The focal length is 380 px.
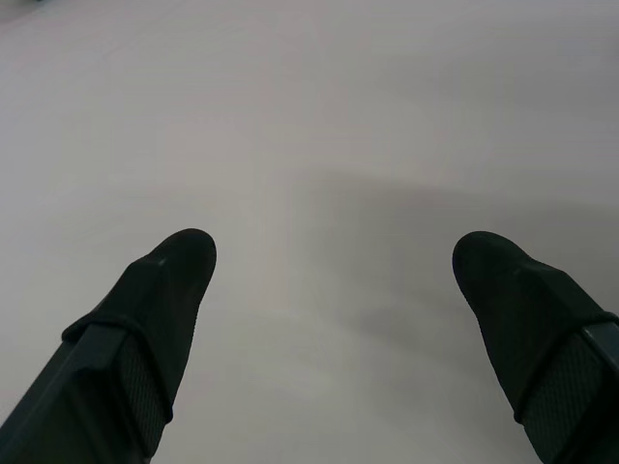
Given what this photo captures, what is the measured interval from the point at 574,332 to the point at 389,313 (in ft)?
0.216

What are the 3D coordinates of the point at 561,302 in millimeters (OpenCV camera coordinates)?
(44, 12, 66)

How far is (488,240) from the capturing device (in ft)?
0.304

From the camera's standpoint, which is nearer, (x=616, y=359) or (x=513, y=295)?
(x=616, y=359)

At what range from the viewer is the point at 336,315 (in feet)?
0.437

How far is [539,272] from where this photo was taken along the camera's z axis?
0.073 meters

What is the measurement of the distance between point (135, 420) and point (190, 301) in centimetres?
2.9

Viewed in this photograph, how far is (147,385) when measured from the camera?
0.216 ft

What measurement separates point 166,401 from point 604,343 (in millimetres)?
75

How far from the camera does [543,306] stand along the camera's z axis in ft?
0.223

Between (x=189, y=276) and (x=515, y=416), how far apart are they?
7.4 centimetres

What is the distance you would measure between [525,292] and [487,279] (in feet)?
0.049

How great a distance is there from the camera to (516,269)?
7.7 centimetres

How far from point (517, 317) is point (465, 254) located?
0.027m

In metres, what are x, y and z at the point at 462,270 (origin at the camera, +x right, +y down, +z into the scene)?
(0.040, 0.010, 0.100)

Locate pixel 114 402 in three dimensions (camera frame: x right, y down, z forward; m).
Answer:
(-0.030, 0.026, 0.059)

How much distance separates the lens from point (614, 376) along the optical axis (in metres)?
0.055

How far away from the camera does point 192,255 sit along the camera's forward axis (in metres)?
0.092

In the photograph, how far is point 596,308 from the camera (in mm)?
64
